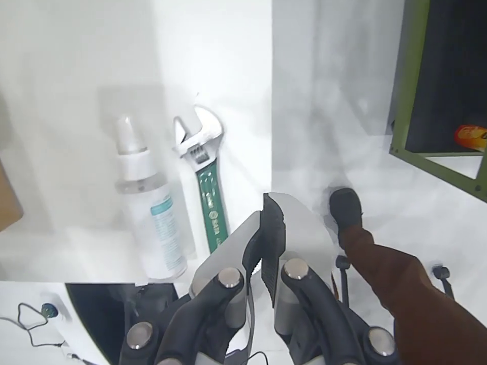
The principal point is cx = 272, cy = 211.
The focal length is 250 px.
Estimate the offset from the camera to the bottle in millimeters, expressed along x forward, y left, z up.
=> (183, 90, 21)
